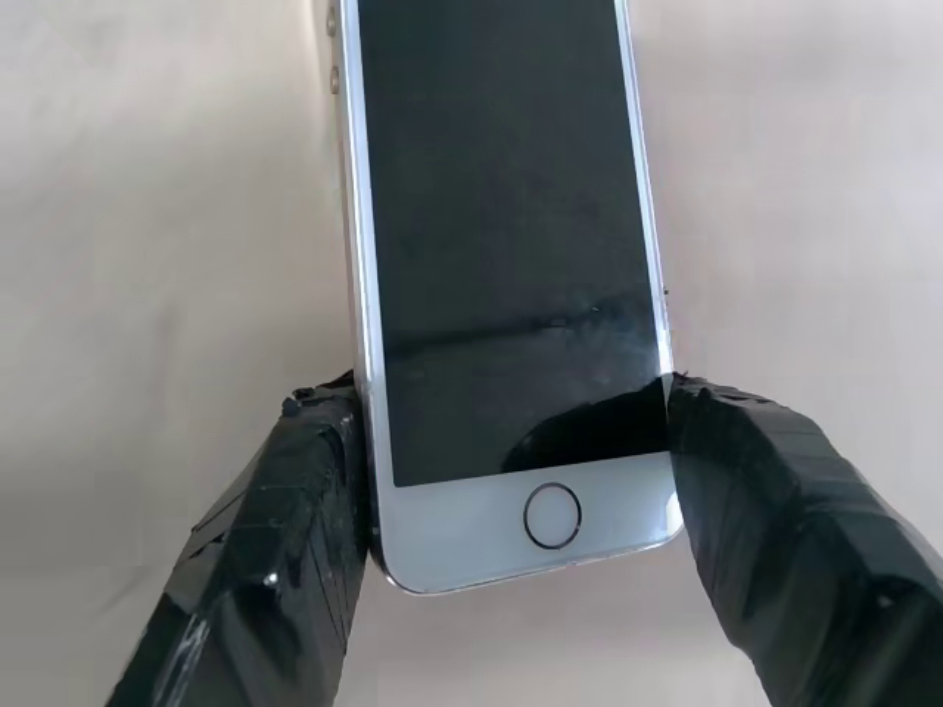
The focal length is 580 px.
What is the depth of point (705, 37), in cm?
12.4
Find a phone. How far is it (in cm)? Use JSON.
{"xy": [509, 295], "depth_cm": 9.4}
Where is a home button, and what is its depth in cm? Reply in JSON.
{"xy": [551, 508], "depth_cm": 9.0}
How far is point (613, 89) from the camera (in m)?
0.101
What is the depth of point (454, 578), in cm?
8.6
